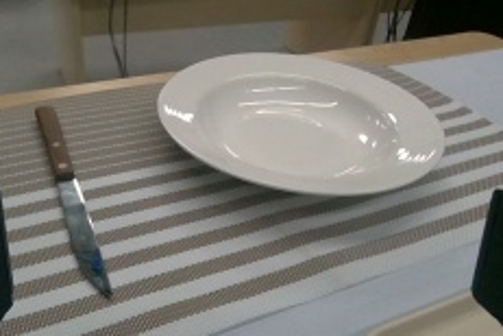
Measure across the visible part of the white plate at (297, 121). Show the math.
True size ≈ 20.6 cm
Opposite edges: (160, 96), (442, 152)
Apparent size = √((442 - 160)² + (152 - 96)²) = 288 px
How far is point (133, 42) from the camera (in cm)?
243.3
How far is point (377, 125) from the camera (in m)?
0.377
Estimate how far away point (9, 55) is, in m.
2.169
